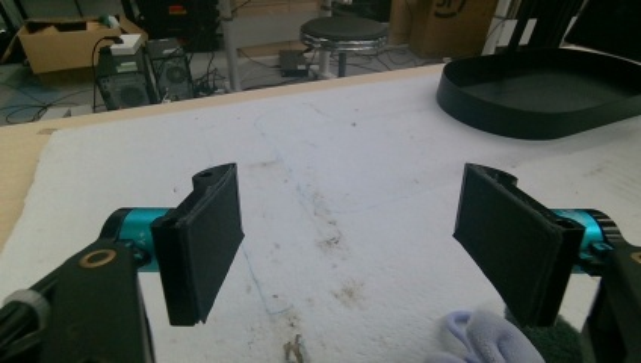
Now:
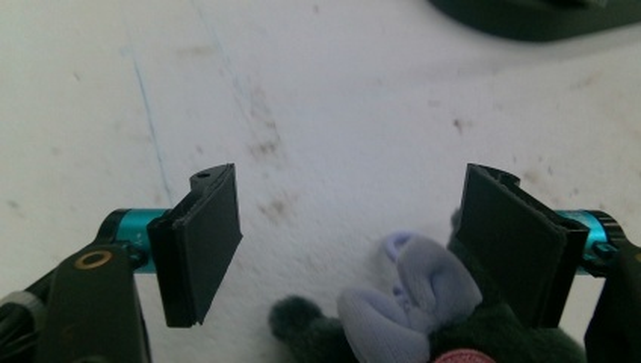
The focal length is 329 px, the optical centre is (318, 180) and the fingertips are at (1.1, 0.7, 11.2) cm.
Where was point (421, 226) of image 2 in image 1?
[475, 305]
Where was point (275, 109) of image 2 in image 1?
[334, 209]
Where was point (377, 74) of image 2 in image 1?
[412, 175]
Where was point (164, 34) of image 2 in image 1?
[237, 153]
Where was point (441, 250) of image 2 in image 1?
[502, 322]
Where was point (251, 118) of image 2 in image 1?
[315, 218]
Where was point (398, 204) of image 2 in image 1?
[451, 287]
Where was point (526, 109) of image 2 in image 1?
[549, 197]
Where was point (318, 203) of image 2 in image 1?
[381, 288]
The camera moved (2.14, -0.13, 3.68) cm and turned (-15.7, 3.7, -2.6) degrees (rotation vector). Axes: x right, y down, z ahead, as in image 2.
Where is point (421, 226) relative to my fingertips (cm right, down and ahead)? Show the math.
Same point in image 1: (475, 305)
Lens distortion: small, but the parallax is too slight for a reliable depth
Estimated depth ≈ 15.4 cm
Right of the camera = (x - centre x) · depth / focal length = (421 - 318) · 15.4 / 329 = 4.8 cm
Down from the camera = (y - centre y) · depth / focal length = (226 - 180) · 15.4 / 329 = 2.2 cm
Offset = (right, down, depth) - fingertips = (4.8, 2.2, 15.4) - (1.1, 0.7, 11.2) = (3.7, 1.5, 4.2) cm
Between the fingers? no
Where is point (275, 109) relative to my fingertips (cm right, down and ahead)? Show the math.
Same point in image 1: (334, 209)
Lens distortion: small
With the camera's turn undone = (334, 209) rotated by (15.7, -3.7, 2.6) degrees = (313, 118)
Parallax in x = 313 - 275 = 38 px
Pixels from centre = 313 - 318 = -5 px
Depth = (focal length · move right - pixels from centre · move ahead) / parallax = (329 · 2.14 - (-5) · 3.68) / 38 = (704.06 - (-18.4)) / 38 = 722.46 / 38 = 19.0 cm
Right of the camera = (x - centre x) · depth / focal length = (275 - 318) · 19.0 / 329 = -2.5 cm
Down from the camera = (y - centre y) · depth / focal length = (109 - 180) · 19.0 / 329 = -4.1 cm
Offset = (right, down, depth) - fingertips = (-2.5, -4.1, 19.0) - (1.1, 0.7, 11.2) = (-3.6, -4.8, 7.8) cm
Between the fingers? no
